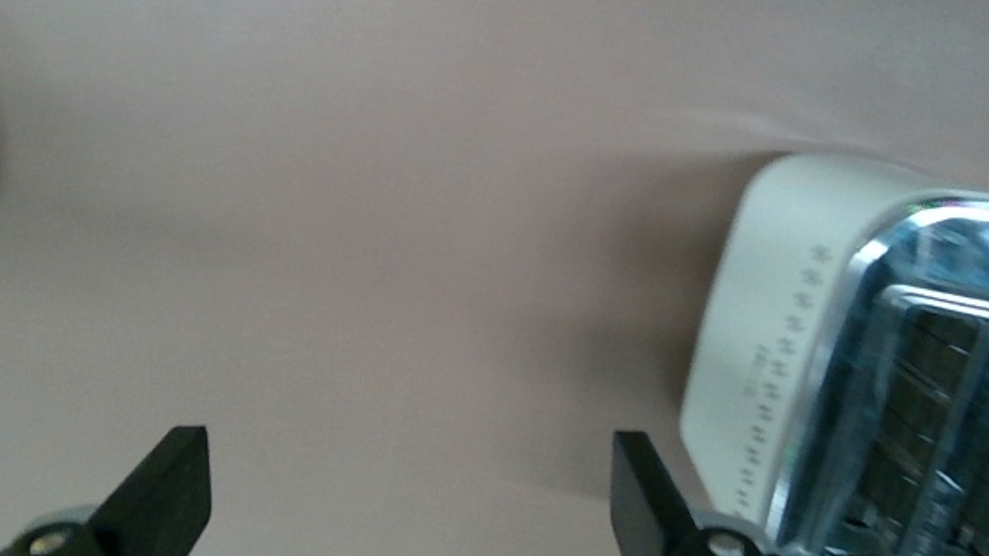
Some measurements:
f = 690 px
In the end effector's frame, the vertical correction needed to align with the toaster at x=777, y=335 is 43 millimeters down.
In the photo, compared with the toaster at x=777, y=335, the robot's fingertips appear lower.
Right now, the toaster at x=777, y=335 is 285 millimeters from the gripper tips.
